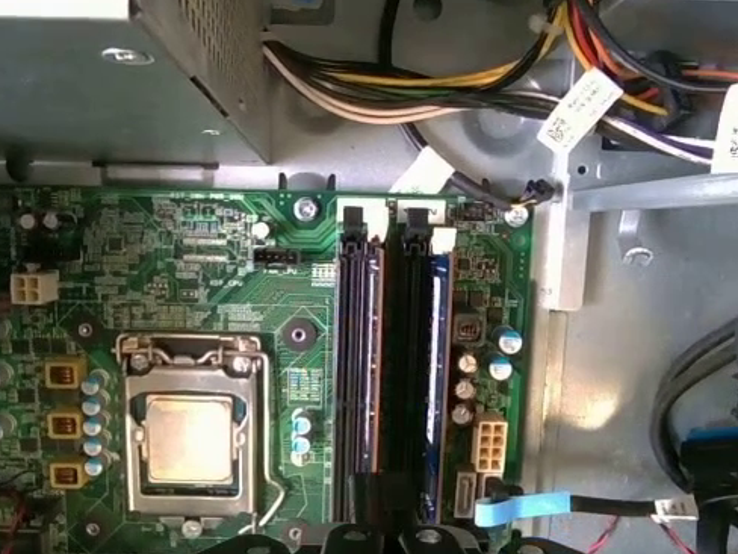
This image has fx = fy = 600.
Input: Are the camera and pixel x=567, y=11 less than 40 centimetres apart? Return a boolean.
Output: True
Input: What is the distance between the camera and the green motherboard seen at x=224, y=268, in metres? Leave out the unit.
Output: 0.204
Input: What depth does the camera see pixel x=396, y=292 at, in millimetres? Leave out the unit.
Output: 196
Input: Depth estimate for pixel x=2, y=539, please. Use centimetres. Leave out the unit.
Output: 20.5
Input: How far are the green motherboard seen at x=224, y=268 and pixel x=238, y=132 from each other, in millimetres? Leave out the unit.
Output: 75
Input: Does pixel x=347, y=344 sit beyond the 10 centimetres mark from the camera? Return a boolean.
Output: True
